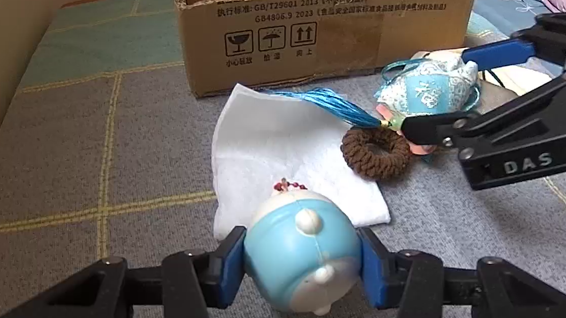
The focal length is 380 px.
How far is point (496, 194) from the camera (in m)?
0.230
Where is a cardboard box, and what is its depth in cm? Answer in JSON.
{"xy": [278, 8], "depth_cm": 25.1}
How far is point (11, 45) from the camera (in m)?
0.298
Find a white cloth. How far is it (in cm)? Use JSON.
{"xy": [267, 138], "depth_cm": 24.1}
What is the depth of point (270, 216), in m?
0.128
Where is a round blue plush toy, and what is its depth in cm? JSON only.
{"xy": [300, 245], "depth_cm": 11.8}
